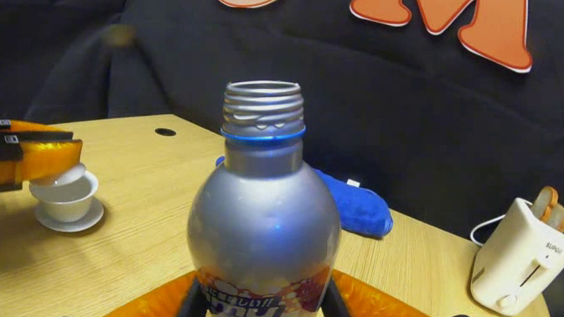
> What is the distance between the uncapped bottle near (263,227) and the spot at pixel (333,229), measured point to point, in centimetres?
About 3.0 cm.
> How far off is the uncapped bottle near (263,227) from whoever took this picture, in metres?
0.084 m or so.
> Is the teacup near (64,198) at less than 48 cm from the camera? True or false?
true
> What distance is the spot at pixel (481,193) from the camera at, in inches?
It's about 16.5 in away.
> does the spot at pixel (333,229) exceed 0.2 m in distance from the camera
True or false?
false
